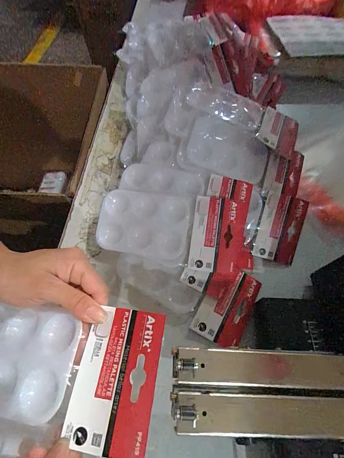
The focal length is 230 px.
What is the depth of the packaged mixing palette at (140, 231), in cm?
31.8
